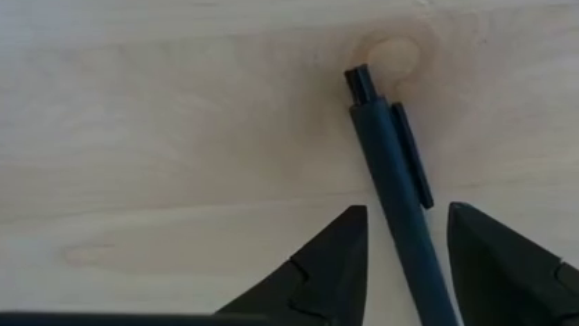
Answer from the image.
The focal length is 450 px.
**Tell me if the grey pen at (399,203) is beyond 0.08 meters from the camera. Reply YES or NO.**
YES

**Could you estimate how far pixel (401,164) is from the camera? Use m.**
0.116 meters

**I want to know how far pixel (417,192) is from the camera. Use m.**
0.120 meters

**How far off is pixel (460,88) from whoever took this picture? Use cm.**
11.5 centimeters

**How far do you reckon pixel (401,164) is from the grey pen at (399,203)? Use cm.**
1.1 centimeters

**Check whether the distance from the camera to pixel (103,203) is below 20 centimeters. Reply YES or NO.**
YES

